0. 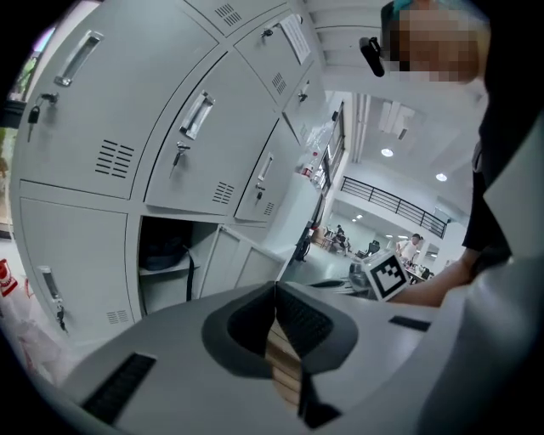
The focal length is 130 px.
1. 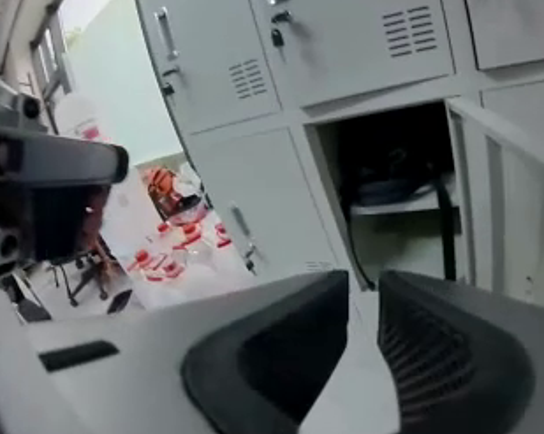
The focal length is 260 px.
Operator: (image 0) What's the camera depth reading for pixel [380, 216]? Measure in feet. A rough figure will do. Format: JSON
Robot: {"answer_ft": 14}
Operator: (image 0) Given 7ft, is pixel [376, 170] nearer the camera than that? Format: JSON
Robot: {"answer": false}
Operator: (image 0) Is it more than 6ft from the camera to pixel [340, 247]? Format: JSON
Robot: {"answer": true}
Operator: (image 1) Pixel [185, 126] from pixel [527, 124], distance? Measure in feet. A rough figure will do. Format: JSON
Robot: {"answer_ft": 2}
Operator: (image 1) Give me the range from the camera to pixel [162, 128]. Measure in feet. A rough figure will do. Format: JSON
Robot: {"answer_ft": 6}
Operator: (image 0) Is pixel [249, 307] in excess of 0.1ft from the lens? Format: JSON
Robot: {"answer": true}
